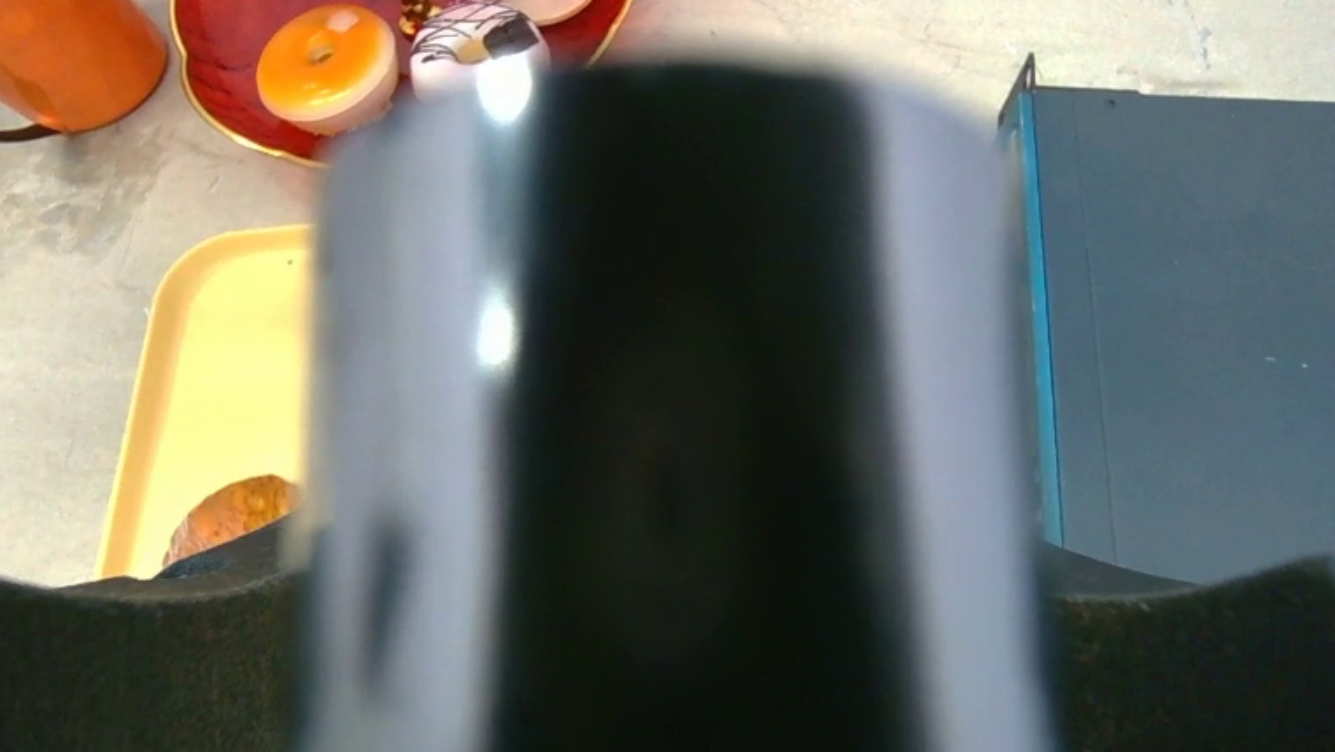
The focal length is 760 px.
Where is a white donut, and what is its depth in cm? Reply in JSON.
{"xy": [479, 32], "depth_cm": 35.6}
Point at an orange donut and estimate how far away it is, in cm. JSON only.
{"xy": [328, 60], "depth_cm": 35.9}
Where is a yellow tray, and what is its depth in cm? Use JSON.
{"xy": [214, 426], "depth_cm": 32.5}
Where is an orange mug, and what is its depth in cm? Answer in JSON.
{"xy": [14, 6], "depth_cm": 33.2}
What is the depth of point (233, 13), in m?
0.386
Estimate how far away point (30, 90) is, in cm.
36.4
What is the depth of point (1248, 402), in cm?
25.1
